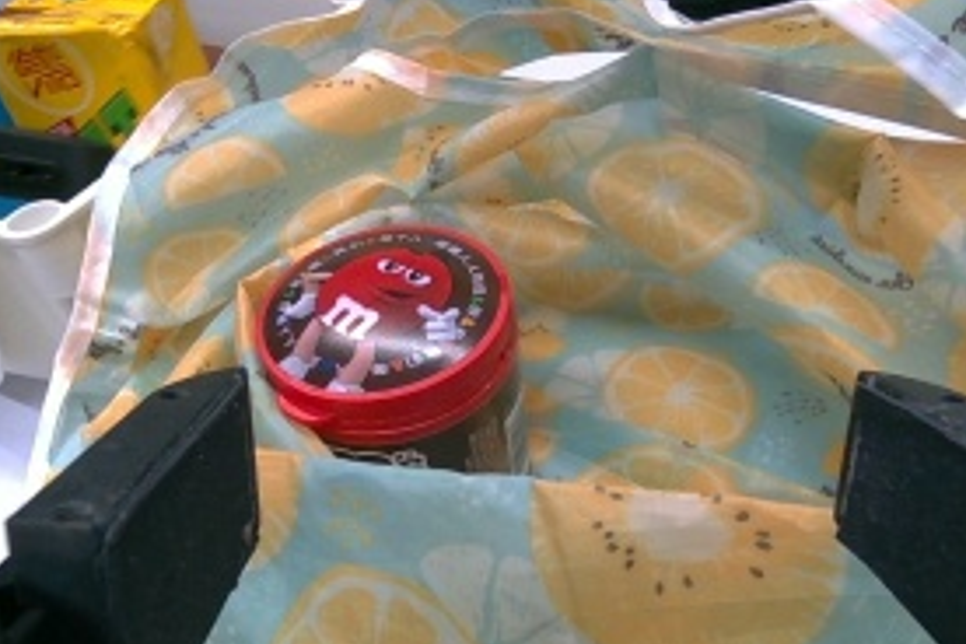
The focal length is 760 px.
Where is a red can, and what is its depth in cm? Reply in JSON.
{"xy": [390, 337], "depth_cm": 17.8}
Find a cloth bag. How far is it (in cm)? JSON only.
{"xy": [862, 180], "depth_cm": 17.3}
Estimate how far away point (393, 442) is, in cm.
17.7
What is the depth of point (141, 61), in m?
0.271
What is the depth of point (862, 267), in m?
0.178
